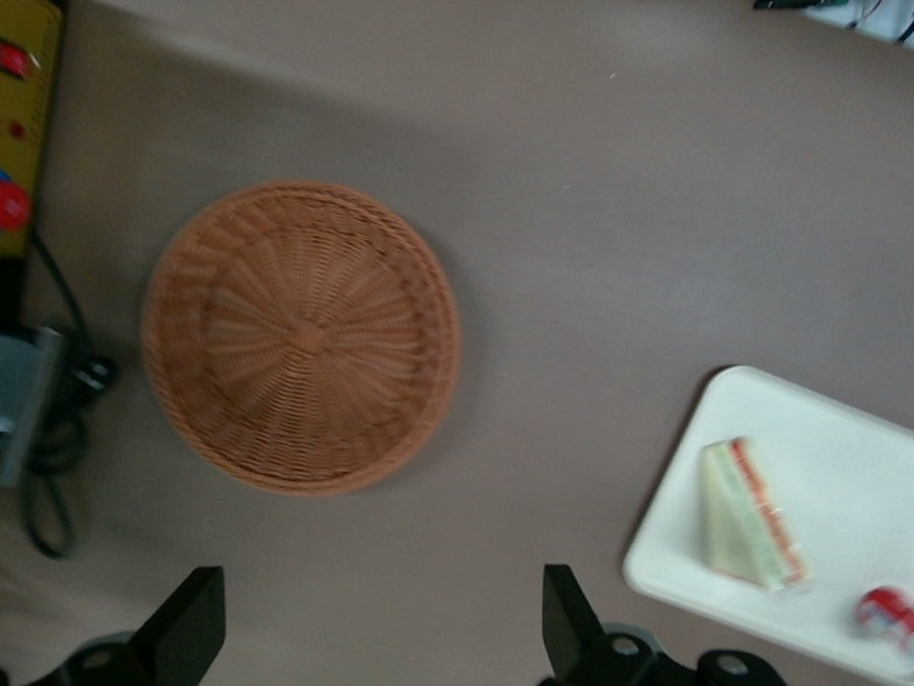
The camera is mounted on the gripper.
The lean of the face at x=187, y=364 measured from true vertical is 43°.
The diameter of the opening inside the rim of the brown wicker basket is 10.9 inches.
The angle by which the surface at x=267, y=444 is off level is 35°.
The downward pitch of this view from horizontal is 83°.
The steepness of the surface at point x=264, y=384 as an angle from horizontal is 2°.
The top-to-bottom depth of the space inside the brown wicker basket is 1.6 inches.
